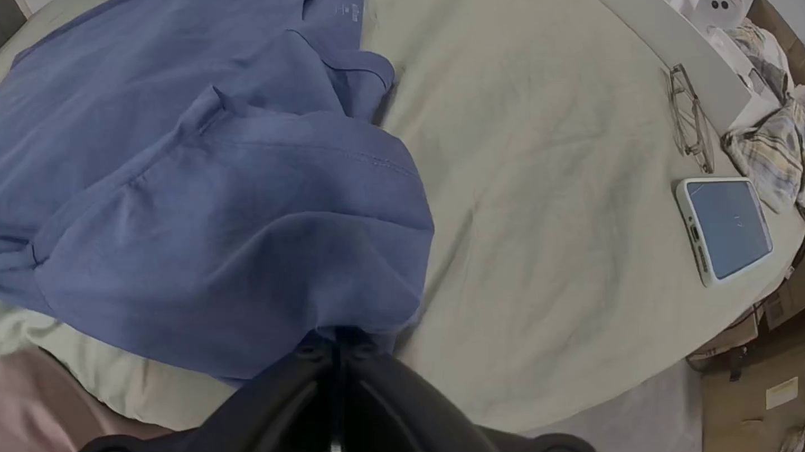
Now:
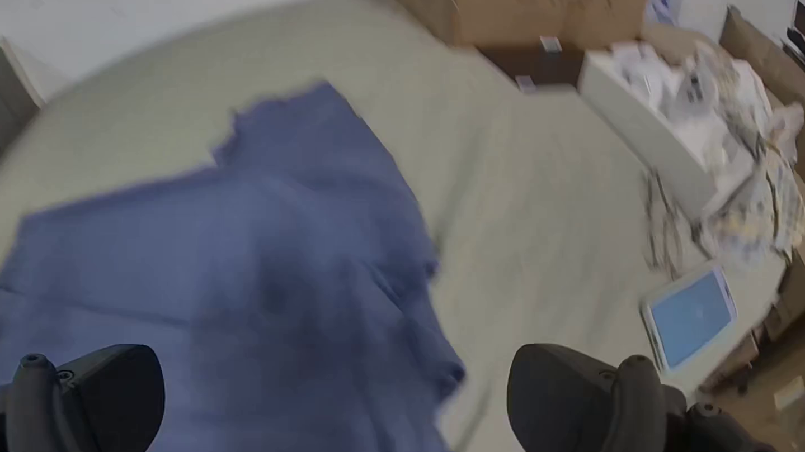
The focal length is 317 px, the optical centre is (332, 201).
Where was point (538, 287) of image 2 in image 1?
[544, 125]
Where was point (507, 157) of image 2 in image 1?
[504, 9]
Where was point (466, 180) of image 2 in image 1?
[452, 16]
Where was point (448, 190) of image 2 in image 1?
[429, 21]
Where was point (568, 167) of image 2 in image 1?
[578, 34]
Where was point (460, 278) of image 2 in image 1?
[434, 95]
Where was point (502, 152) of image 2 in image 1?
[498, 5]
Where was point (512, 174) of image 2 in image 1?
[509, 22]
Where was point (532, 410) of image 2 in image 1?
on the gripper
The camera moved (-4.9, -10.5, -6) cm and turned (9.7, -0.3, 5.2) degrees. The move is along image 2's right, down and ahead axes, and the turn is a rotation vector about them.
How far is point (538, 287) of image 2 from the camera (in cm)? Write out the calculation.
Same point in image 1: (544, 125)
Lens distortion: too large to triangulate
Depth by eye: about 23.1 cm
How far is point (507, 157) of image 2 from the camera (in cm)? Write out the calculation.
Same point in image 1: (504, 9)
Lens distortion: too large to triangulate
Depth by eye: about 32.9 cm
